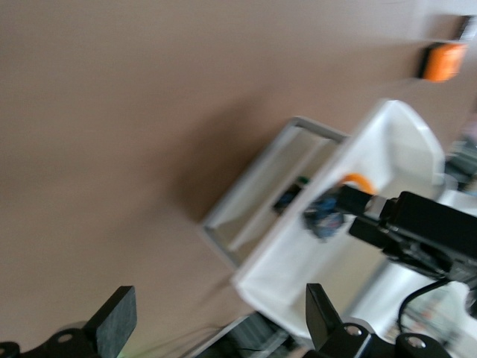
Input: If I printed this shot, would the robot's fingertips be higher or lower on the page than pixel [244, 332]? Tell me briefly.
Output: The robot's fingertips are higher in the shot.
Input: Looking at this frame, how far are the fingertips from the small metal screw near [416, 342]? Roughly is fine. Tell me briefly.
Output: 10 cm away.
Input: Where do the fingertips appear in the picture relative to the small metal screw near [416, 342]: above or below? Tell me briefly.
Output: The fingertips appear above the small metal screw near [416, 342] in the picture.
